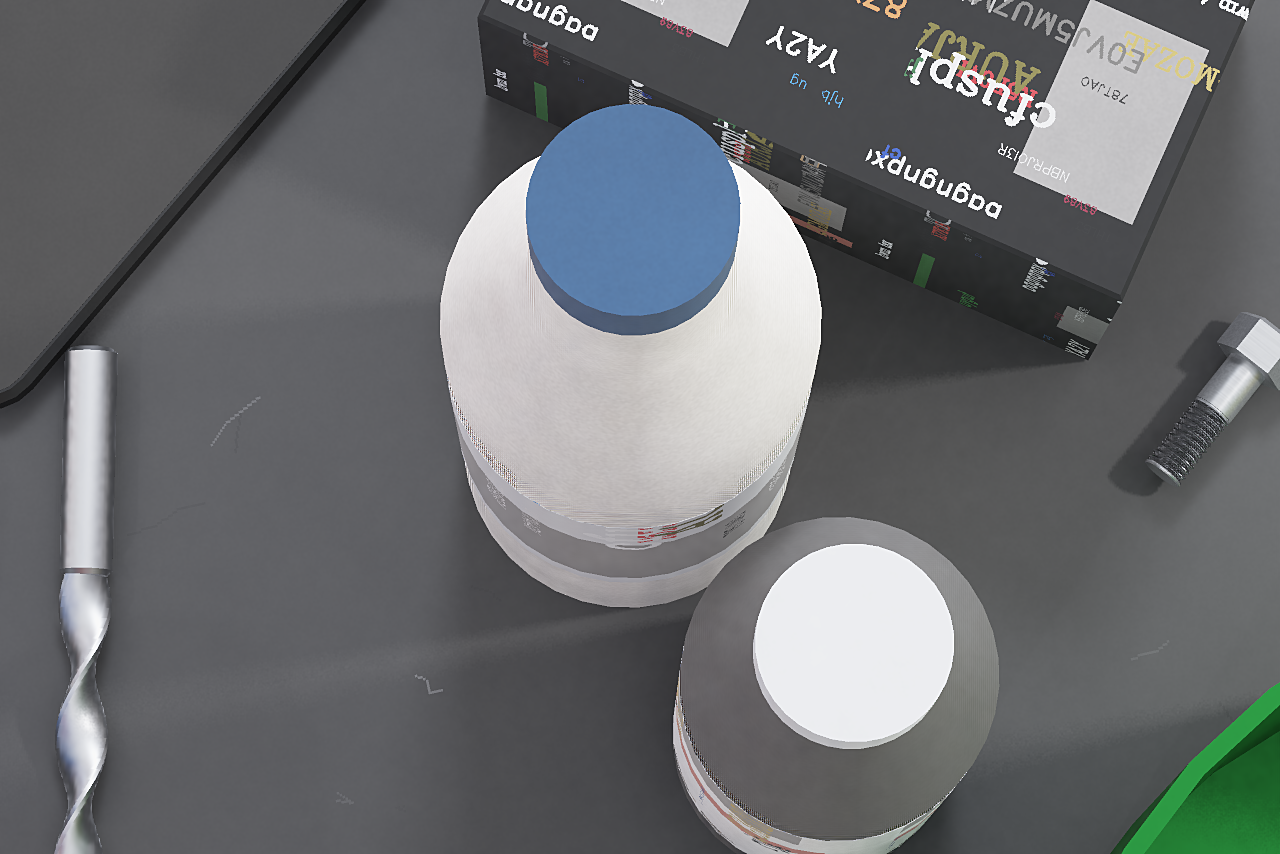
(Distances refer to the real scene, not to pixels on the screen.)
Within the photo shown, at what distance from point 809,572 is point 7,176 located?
0.750ft

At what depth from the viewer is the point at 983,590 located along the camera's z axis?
0.94 m

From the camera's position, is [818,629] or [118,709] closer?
[818,629]

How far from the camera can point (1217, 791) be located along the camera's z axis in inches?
36.80

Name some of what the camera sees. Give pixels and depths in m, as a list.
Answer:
- bolt (1221,395): 0.939 m

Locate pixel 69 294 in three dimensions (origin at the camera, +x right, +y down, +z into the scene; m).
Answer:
(-0.104, -0.024, 0.943)

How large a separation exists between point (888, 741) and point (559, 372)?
0.251ft

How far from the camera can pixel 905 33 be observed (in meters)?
0.89

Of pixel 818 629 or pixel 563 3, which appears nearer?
pixel 818 629

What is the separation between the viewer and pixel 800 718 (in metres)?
0.78

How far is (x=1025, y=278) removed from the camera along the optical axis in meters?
0.90

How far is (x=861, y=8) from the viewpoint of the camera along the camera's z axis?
0.89 m

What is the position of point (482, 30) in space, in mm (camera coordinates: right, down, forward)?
(-27, -69, 901)

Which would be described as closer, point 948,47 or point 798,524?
point 798,524

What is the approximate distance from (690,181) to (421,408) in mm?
236

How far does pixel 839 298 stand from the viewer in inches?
37.46

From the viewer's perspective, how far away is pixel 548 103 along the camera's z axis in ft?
3.08

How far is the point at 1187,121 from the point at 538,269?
19.8 cm
